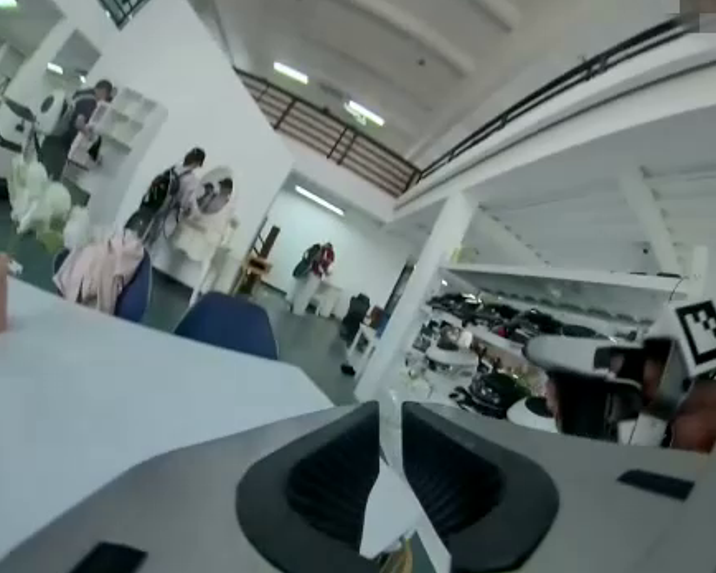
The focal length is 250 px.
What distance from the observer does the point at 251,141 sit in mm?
2724

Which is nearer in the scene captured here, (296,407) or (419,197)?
(296,407)

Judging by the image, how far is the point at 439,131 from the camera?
5.174m

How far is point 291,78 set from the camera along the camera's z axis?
20.403ft

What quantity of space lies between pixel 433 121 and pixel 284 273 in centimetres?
541.6

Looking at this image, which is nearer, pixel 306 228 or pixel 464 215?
pixel 464 215

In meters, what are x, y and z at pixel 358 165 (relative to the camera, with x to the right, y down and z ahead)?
(-0.014, -2.354, 4.599)

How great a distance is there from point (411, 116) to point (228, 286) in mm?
6769

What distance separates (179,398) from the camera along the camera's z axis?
1.494 ft

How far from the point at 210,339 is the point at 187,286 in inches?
98.98

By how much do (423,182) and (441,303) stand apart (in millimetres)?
2120

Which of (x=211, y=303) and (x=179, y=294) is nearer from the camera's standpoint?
(x=211, y=303)

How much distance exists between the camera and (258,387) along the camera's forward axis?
0.658 m

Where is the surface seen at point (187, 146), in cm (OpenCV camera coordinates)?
(-212.8, -169.8, 255.4)

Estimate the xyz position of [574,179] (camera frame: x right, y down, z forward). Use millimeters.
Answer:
(1595, -812, 1372)

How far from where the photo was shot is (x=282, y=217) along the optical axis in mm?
5349

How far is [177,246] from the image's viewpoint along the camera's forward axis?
2377 mm

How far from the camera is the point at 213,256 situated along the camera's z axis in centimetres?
251.9

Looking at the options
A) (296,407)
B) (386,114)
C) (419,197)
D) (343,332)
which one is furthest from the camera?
(386,114)

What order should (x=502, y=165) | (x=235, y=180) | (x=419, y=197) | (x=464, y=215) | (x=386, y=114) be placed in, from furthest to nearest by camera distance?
1. (x=386, y=114)
2. (x=419, y=197)
3. (x=235, y=180)
4. (x=464, y=215)
5. (x=502, y=165)

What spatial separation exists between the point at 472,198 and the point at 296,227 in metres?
4.045

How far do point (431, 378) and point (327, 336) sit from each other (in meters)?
2.757

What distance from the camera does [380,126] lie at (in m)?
7.107
